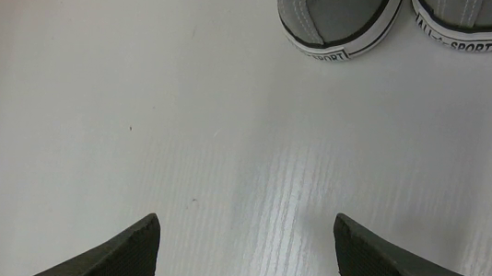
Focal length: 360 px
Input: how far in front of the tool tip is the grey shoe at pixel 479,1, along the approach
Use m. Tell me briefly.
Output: That'd be 0.060 meters.
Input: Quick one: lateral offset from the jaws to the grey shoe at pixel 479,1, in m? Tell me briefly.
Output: Best guess: 0.092 meters right.
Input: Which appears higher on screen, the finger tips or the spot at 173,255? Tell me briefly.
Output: In the picture, the finger tips appear higher than the spot at 173,255.
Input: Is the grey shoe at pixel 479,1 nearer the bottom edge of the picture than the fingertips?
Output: No.
